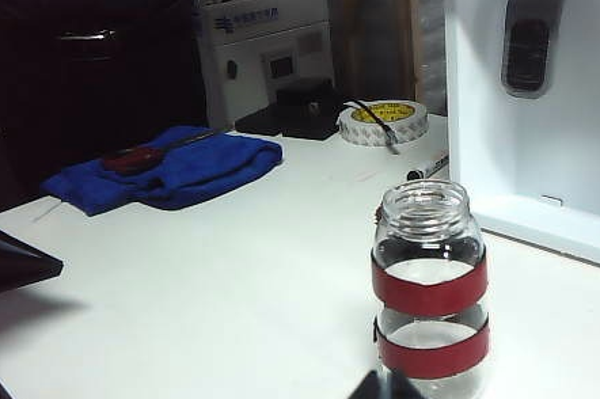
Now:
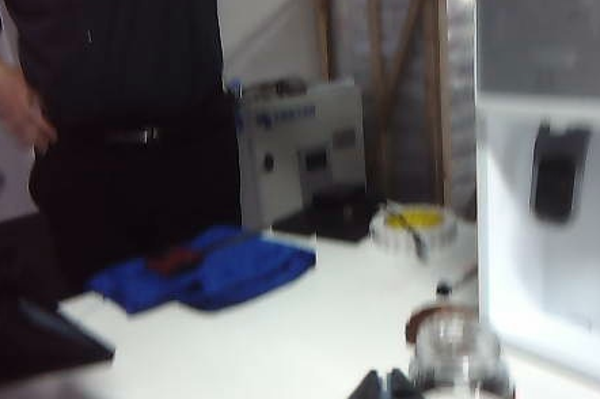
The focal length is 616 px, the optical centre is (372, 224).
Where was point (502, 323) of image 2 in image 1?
[474, 205]
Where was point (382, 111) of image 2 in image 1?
[348, 13]
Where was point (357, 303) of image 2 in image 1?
[326, 195]
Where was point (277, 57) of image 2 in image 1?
out of view
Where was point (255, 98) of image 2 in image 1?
[214, 0]
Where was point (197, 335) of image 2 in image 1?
[161, 232]
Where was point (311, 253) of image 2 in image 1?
[277, 146]
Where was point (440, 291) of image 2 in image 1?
[410, 177]
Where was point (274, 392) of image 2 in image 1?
[243, 281]
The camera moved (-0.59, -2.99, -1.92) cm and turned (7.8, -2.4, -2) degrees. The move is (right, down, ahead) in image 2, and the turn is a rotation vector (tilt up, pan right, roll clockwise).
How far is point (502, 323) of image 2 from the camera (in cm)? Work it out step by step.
In image 1: (474, 205)
Lens distortion: small
Corrected for the turn = (474, 205) rotated by (-7.8, 2.4, 2) degrees = (501, 293)
Disparity in y = 293 - 323 = -30 px
Pixels from centre = 293 - 224 = 69 px
Depth = (focal length * move down - pixels from centre * move ahead) / disparity = (616 * (-2.99) - 69 * (-1.92)) / (-30) = (-1841.84 - (-132.48)) / (-30) = -1709.36 / (-30) = 57.0 cm
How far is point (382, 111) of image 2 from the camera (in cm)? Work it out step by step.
In image 1: (348, 13)
Lens distortion: small
Corrected for the turn = (348, 13) rotated by (-7.8, 2.4, 2) degrees = (380, 103)
Disparity in y = 103 - 111 = -8 px, too small to triangulate
Estimated depth: about 256.4 cm
